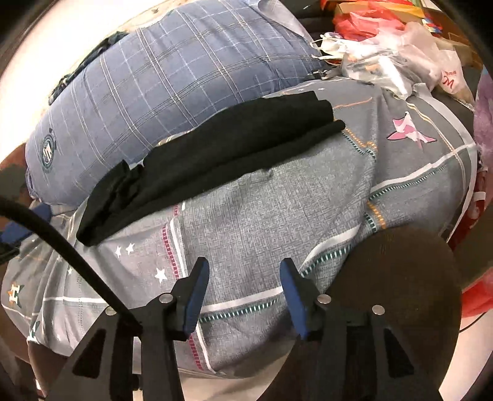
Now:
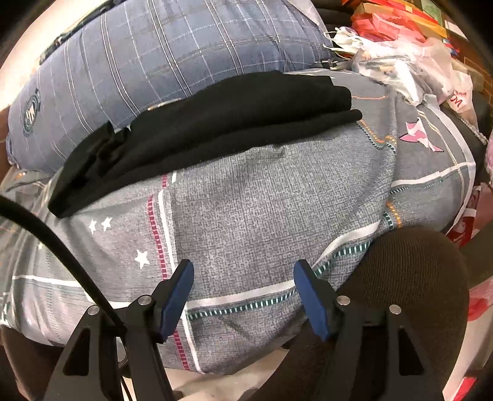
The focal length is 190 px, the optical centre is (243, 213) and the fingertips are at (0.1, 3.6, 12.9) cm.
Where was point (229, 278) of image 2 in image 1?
[230, 286]
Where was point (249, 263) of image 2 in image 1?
[246, 273]
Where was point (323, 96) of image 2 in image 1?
[306, 115]
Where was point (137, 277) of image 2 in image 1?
[158, 290]
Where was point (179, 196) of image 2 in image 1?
[187, 222]
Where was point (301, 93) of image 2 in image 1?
[286, 116]
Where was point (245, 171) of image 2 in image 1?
[239, 196]
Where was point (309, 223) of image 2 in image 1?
[296, 235]
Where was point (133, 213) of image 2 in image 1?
[151, 239]
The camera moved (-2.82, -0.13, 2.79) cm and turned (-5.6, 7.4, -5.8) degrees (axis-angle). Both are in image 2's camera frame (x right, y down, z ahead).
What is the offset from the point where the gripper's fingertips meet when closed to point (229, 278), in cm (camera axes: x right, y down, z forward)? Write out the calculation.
Same point in image 1: (230, 286)
Lens distortion: small
Without the rotation = (230, 286) rotated by (5.6, -7.4, 5.8) degrees = (199, 264)
Disparity in x = 199 - 229 = -30 px
Pixels from centre = 199 - 243 = -44 px
Depth = (focal length * move right - pixels from centre * move ahead) / disparity = (190 * (-2.82) - (-44) * 2.79) / (-30) = (-535.8 - (-122.76)) / (-30) = -413.04 / (-30) = 13.8 cm
Right of the camera ≈ -1.0 cm
Down from the camera ≈ 4.9 cm
Offset = (right, down, depth) - fingertips = (-1.0, 4.9, 13.8) - (0.1, 3.6, 12.9) = (-1.1, 1.3, 0.9) cm
Between the fingers? maybe
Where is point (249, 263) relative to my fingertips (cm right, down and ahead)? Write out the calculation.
Same point in image 1: (246, 273)
Lens distortion: small
Without the rotation = (246, 273) rotated by (5.6, -7.4, 5.8) degrees = (217, 252)
Disparity in x = 217 - 249 = -32 px
Pixels from centre = 217 - 243 = -26 px
Depth = (focal length * move right - pixels from centre * move ahead) / disparity = (190 * (-2.82) - (-26) * 2.79) / (-32) = (-535.8 - (-72.54)) / (-32) = -463.26 / (-32) = 14.5 cm
Right of the camera ≈ 0.5 cm
Down from the camera ≈ 4.0 cm
Offset = (right, down, depth) - fingertips = (0.5, 4.0, 14.5) - (0.1, 3.6, 12.9) = (0.4, 0.4, 1.6) cm
Between the fingers? maybe
